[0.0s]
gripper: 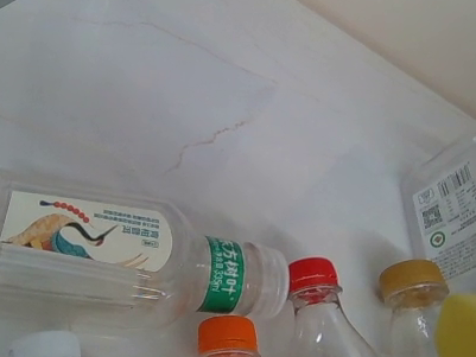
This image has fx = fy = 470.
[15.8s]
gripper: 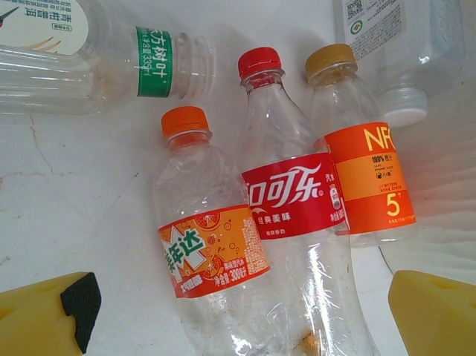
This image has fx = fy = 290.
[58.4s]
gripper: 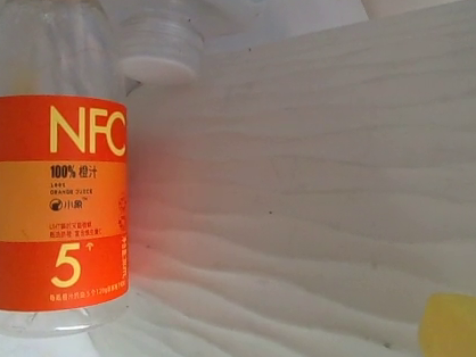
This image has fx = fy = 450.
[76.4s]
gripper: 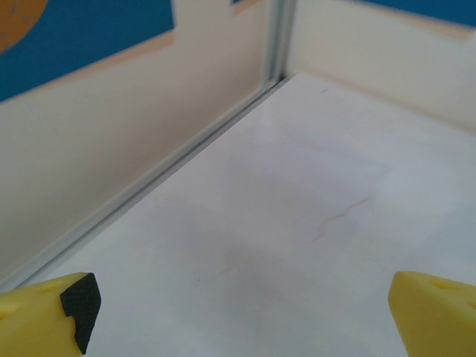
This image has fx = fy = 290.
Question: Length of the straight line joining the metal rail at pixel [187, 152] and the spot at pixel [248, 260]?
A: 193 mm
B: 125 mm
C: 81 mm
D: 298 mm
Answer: A

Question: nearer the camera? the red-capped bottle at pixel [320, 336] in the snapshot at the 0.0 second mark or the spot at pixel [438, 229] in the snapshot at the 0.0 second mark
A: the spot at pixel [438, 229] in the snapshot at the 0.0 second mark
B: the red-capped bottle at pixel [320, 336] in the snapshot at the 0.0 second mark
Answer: B

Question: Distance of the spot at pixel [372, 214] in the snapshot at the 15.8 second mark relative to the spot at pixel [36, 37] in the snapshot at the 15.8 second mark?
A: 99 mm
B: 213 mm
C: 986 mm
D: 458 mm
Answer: B

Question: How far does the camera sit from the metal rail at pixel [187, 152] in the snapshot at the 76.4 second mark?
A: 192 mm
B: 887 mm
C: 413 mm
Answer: C

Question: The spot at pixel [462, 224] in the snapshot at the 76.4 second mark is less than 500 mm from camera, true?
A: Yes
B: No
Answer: A

